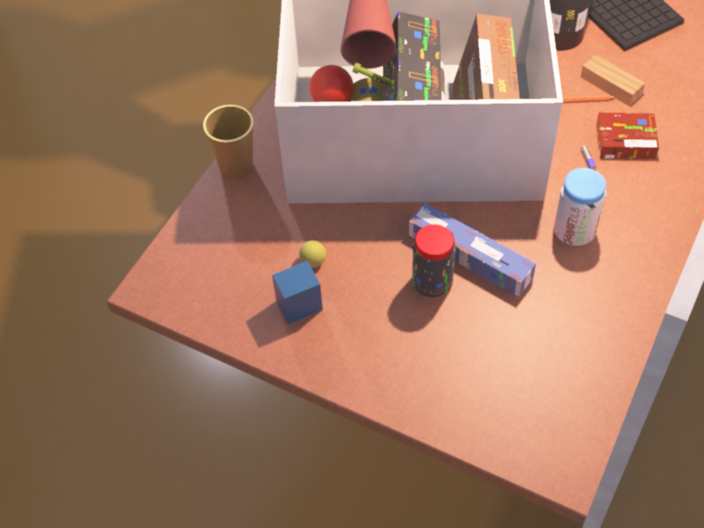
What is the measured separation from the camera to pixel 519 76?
182.2 cm

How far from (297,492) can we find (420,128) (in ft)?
2.974

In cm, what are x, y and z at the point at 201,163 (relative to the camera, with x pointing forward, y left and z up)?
(263.8, 36.9, 24.7)

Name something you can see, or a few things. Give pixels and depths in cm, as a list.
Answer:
- cup (368, 42): 168.3 cm
- ball (312, 253): 158.4 cm

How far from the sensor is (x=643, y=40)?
1854mm

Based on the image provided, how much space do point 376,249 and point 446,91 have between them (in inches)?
13.48

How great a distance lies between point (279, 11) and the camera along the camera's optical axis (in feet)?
9.638

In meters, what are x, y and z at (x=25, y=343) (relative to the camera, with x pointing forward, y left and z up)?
(2.358, 0.713, -0.174)

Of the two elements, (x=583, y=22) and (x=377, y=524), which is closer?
(x=583, y=22)

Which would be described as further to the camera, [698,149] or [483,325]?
[698,149]

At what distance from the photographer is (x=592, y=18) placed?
6.196 ft

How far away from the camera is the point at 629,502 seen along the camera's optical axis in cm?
210.6

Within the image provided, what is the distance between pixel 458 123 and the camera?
1.531 meters

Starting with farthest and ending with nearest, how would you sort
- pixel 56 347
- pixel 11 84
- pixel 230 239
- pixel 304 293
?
pixel 11 84 → pixel 56 347 → pixel 230 239 → pixel 304 293

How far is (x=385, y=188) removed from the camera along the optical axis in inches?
65.10

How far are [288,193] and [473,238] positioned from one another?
296mm

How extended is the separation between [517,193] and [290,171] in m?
0.351

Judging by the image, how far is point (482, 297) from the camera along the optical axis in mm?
1574
